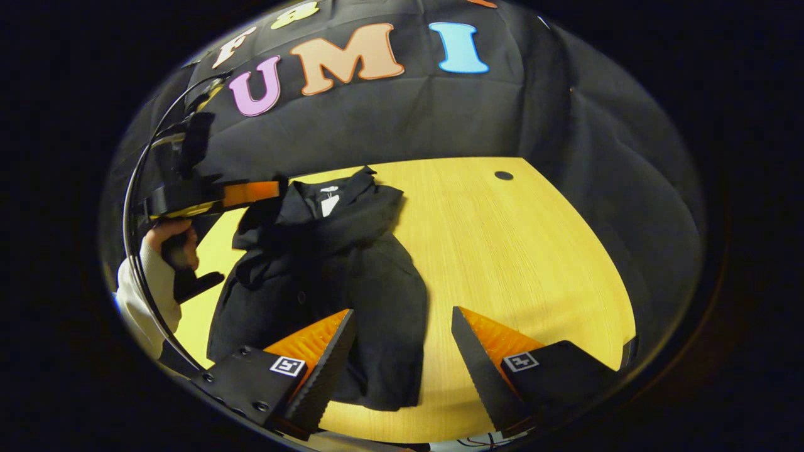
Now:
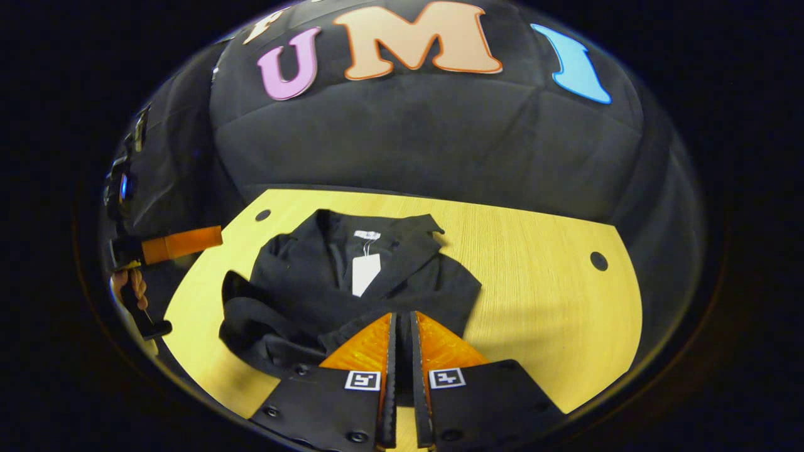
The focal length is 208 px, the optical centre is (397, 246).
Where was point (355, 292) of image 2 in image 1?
[325, 215]
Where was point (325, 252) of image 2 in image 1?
[303, 203]
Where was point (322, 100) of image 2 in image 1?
[286, 112]
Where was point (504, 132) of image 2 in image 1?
[415, 112]
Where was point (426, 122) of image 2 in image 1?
[359, 116]
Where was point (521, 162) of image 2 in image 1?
[432, 130]
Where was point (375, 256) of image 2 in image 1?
[335, 196]
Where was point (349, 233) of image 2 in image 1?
[317, 191]
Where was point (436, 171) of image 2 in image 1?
[373, 148]
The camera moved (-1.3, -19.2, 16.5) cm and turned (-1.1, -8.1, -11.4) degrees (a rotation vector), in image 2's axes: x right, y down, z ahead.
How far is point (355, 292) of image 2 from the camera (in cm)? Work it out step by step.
Same point in image 1: (325, 215)
Lens distortion: too large to triangulate
Depth by eye ≈ 29.9 cm
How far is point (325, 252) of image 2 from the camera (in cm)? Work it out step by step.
Same point in image 1: (303, 203)
Lens distortion: too large to triangulate
Depth by eye ≈ 34.6 cm
